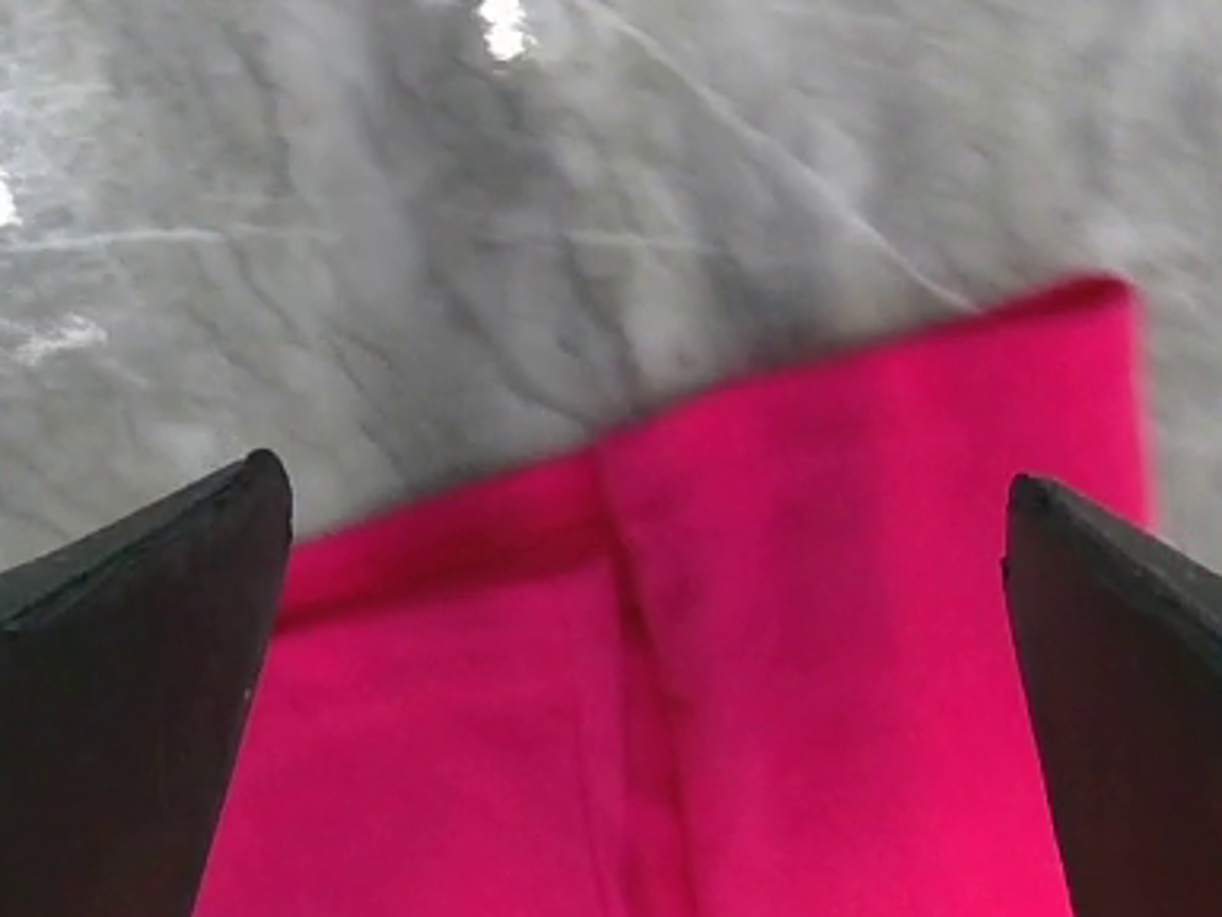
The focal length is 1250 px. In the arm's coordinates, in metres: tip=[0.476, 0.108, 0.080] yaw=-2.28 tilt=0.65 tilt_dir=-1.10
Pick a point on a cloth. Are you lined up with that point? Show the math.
Cloth: pixel (638, 794)
Where the gripper would land, going straight down: (553, 348)
Offset right in the picture ≈ 0.013 m
Offset up in the picture ≈ -0.089 m
Picture right, in the arm's axes = (cos(yaw), sin(yaw)) = (cos(-2.28), sin(-2.28)) = (-0.651, -0.759)
Picture up, in the arm's axes = (-sin(yaw), cos(yaw)) = (0.759, -0.651)
Move = offset right × picture right + offset up × picture up = 0.013 × (-0.651, -0.759) + (-0.089) × (0.759, -0.651) = (-0.076, 0.048) m
Goal = tip + move = (0.476, 0.108) + (-0.076, 0.048) = (0.400, 0.156) m
Distance to move = √((-0.076)² + 0.048²) = 0.090 m
Lined up (within 0.02 m)? 0.090 ≥ 0.02, so no
